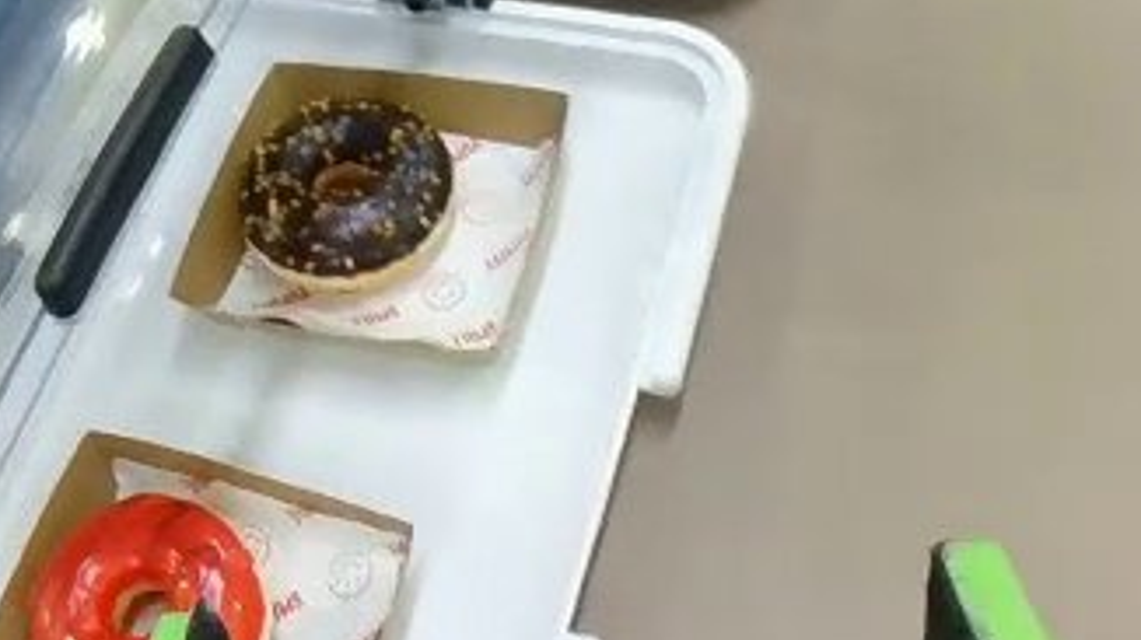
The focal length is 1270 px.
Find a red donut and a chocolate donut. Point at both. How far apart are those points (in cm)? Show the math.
Red donut: at (145, 554), depth ≈ 44.4 cm
Chocolate donut: at (348, 187), depth ≈ 53.1 cm
Difference in the image plane ≈ 15.3 cm
Depth difference = 53.1 − 44.4 = 8.7 cm
Straight-line distance = √(difference in the image plane² + depth difference²) = √(15.3² + 8.7²) = 17.6 cm
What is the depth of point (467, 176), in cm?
55.8
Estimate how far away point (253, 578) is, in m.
0.44
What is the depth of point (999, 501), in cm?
44.6
